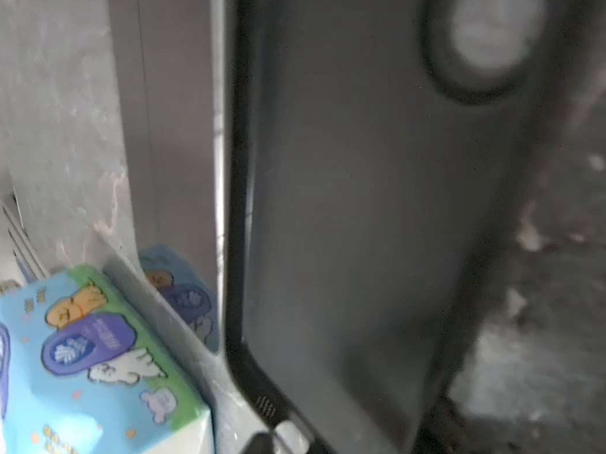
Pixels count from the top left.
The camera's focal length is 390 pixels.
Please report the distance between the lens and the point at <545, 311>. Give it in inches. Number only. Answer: 2.4
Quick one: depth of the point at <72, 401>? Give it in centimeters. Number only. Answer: 18.3
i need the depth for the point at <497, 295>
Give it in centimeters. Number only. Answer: 6.7
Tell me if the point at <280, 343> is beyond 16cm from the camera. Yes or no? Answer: no
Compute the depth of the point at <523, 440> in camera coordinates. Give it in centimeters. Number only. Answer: 7.0
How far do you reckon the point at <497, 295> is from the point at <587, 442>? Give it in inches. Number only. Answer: 1.1
